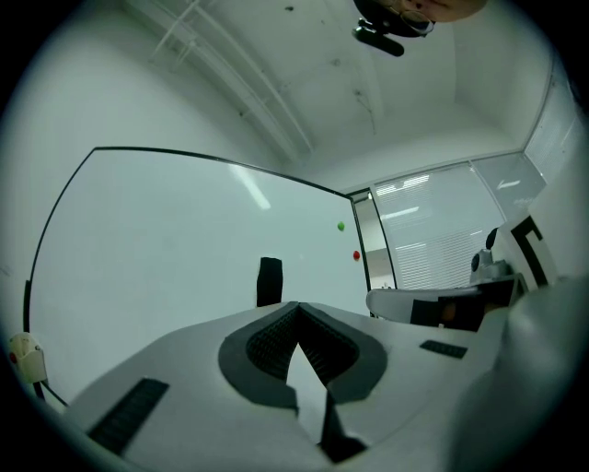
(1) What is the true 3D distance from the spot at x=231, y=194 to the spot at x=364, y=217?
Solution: Around 1.78 m
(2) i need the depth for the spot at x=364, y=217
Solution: Around 1.76 m
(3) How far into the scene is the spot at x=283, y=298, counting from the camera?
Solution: Around 0.31 m
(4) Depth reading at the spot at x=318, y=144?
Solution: Around 2.20 m
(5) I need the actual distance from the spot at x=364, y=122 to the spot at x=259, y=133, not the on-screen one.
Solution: Around 1.76 m
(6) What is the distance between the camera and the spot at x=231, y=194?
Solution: Around 0.37 m
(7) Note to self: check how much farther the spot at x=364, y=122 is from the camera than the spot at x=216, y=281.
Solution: Around 1.53 m
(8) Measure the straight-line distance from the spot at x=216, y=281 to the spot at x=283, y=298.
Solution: Around 0.16 m
